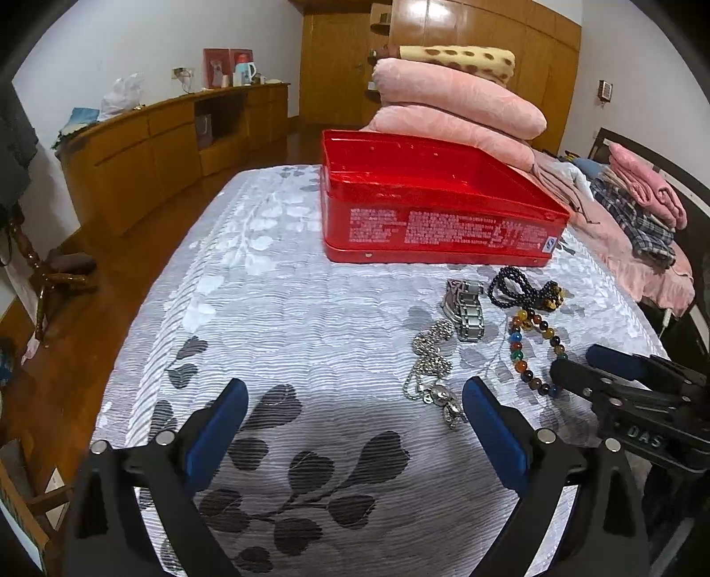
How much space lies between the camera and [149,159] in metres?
0.997

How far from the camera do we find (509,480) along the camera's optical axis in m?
0.062

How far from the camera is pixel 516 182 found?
290mm

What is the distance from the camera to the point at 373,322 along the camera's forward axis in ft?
0.581

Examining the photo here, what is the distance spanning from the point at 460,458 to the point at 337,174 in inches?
14.78

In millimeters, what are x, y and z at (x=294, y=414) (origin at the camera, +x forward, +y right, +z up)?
(129, -31, -57)

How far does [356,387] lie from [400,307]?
0.070 meters

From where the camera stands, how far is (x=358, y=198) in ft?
0.590

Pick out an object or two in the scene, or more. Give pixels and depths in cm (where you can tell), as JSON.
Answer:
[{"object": "black bead necklace", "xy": [517, 288]}, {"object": "open red tin box", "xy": [439, 221], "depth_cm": 19.9}, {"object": "multicoloured bead bracelet", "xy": [532, 351]}, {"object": "pendant", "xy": [432, 368], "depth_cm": 15.4}, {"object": "silver watch", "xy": [463, 306], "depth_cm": 17.5}, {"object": "wooden cabinet", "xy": [155, 146], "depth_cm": 99.9}]

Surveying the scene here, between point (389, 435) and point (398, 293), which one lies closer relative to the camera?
point (389, 435)

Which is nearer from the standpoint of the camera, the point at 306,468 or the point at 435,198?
the point at 306,468

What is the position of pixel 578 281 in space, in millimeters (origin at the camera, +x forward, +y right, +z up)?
(242, 264, 25)

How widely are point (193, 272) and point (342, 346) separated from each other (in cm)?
13.9

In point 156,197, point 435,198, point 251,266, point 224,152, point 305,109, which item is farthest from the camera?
point 305,109

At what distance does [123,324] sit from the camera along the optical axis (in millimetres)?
727

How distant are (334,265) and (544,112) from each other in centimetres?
370.4

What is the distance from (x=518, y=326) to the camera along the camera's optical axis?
7.00 inches

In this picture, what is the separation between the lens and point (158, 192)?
116.0 cm
